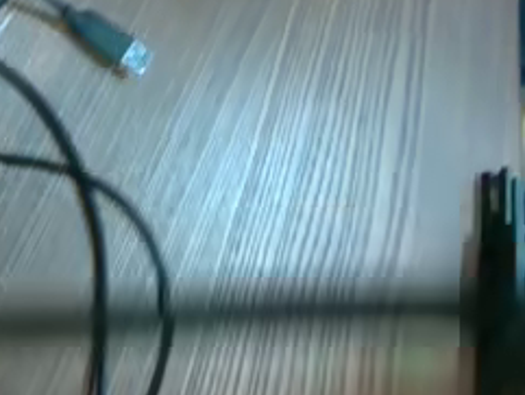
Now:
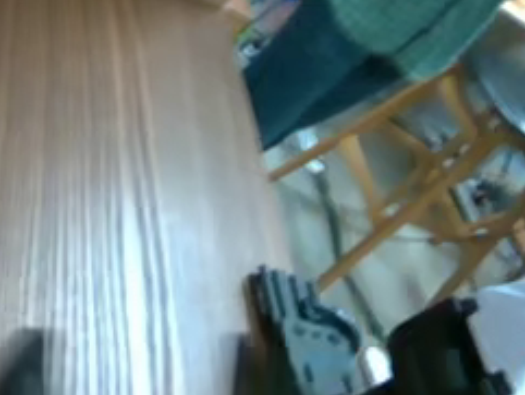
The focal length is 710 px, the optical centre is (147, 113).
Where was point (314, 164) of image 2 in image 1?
hidden
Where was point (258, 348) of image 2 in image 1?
[476, 241]
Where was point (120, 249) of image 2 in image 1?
[387, 95]
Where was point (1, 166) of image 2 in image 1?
out of view
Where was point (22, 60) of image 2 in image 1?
out of view
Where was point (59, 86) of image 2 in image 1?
out of view
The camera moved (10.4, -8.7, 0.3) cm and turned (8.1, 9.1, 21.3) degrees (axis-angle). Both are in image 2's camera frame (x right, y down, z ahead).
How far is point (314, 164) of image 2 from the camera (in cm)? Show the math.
Same point in image 1: hidden, so can't triangulate
Depth ≈ 220.6 cm
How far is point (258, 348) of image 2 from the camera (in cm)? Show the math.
Same point in image 1: (476, 241)
Lens distortion: small
Without the rotation = (476, 241) rotated by (-8.1, -9.1, -21.3) degrees = (396, 229)
Disparity in x = 396 - 258 = 138 px
Pixels from centre = 396 - 147 = 249 px
Depth = (focal length * move right - pixels from centre * move ahead) / disparity = (710 * 10.4 - 249 * 0.3) / 138 = (7384 - 74.7) / 138 = 7309.3 / 138 = 53.0 cm
